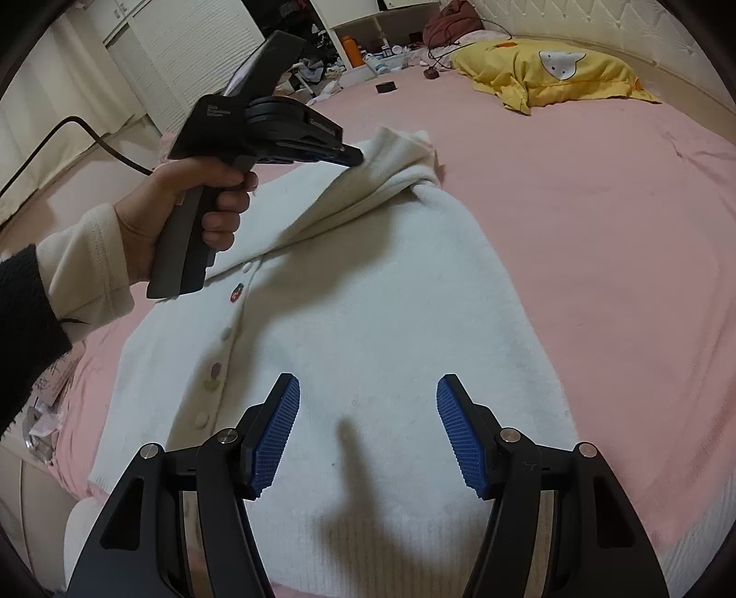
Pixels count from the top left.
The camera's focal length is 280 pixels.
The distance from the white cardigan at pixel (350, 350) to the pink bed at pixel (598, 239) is 211 millimeters.
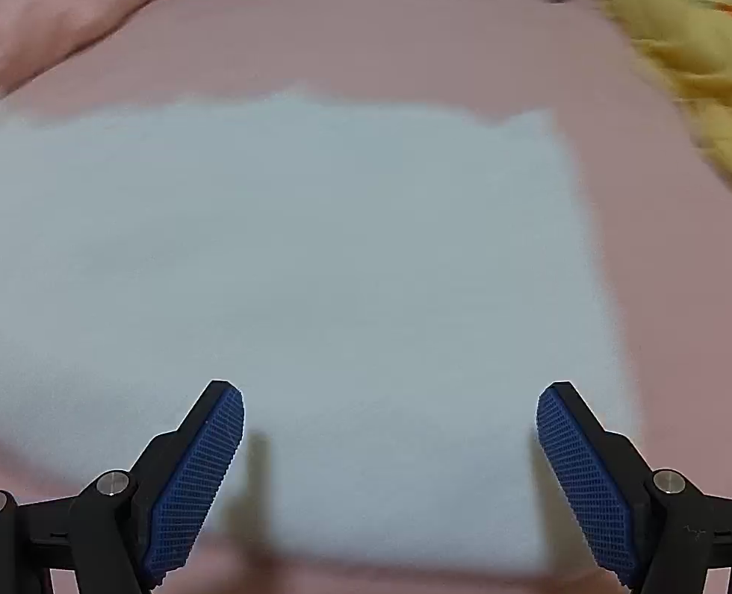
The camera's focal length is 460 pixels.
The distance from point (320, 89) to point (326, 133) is 109 millimeters.
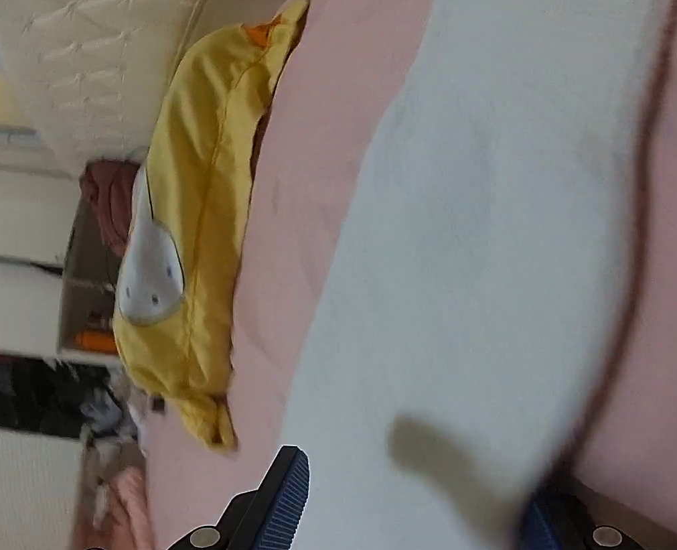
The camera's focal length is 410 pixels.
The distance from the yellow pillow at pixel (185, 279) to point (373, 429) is 252 millimeters.
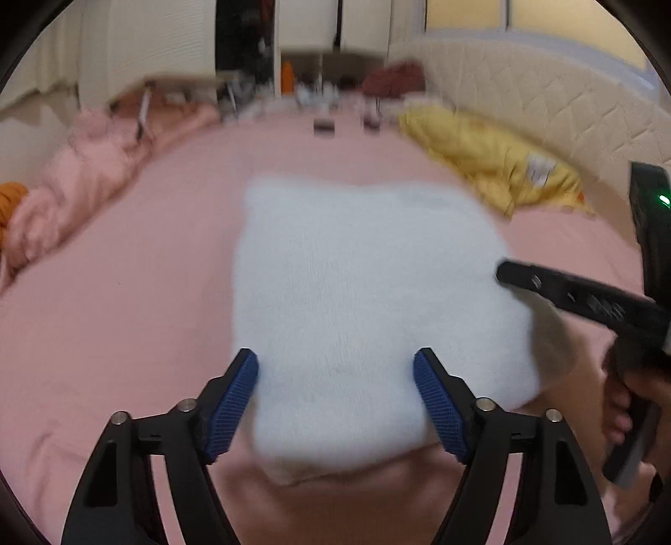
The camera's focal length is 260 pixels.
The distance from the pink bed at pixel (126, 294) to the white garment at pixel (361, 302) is 263 millimeters.
